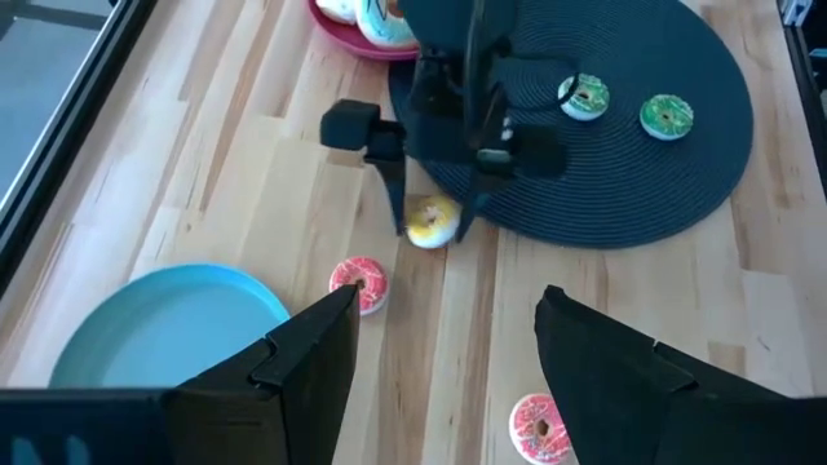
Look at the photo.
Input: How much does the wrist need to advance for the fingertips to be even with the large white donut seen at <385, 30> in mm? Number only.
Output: 364
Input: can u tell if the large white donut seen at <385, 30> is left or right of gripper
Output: left
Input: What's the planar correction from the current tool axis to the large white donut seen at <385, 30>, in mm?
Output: left: 42, then up: 107
